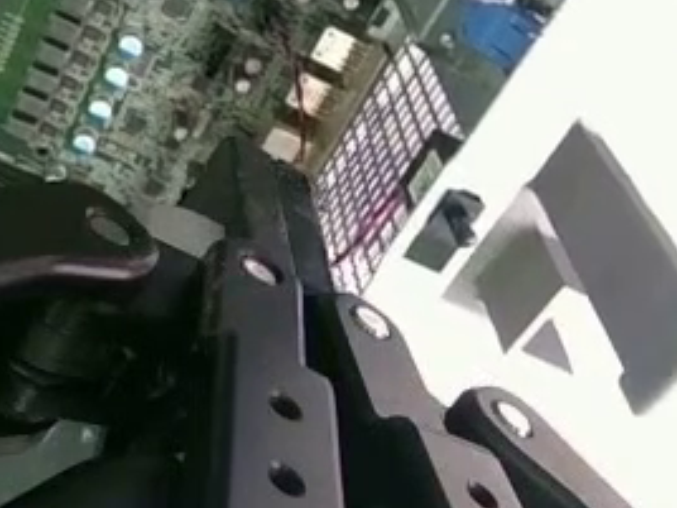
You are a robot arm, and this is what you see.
<question>I need the actual distance from pixel (263,51) to pixel (6,423), not the on-screen one. A rough figure will do.</question>
<answer>26 cm</answer>
<question>Where along the depth axis is pixel (263,51), counting from the camera? A rough figure will do.</question>
<answer>35 cm</answer>
<question>Say the depth of pixel (6,423). A rough figure will do.</question>
<answer>10 cm</answer>
<question>What's the as-the-crow-flies distance from pixel (397,216) to pixel (501,284)? A rough figure will do.</question>
<answer>19 cm</answer>
<question>depth from camera for pixel (13,198)
A rough figure will do.</question>
<answer>10 cm</answer>
<question>Please compute the straight-line distance between pixel (23,405) and pixel (13,198). A rough figure will do.</question>
<answer>2 cm</answer>
<question>What distance separates pixel (501,284) from the camera? A rough figure will do.</question>
<answer>41 cm</answer>
